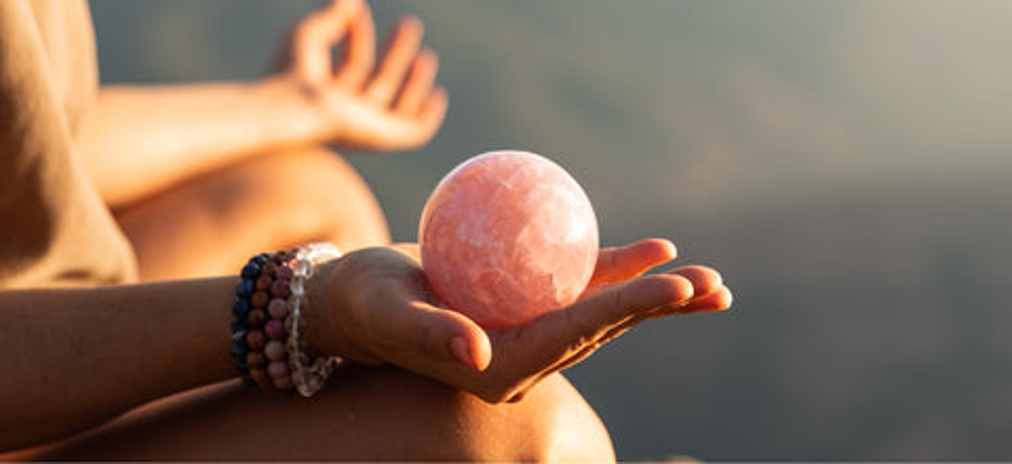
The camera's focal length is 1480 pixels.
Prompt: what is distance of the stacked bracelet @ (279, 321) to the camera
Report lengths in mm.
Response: Roughly 621 millimeters.

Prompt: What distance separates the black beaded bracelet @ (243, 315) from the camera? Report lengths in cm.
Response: Roughly 63.2 centimeters.

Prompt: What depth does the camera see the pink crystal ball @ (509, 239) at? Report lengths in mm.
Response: Roughly 616 millimeters.

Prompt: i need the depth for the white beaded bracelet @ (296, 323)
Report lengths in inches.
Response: Roughly 24.4 inches.

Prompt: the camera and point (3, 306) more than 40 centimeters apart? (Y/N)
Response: Y.

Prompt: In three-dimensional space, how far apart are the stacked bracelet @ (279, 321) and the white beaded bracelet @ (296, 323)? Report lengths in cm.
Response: Roughly 0.7 centimeters.

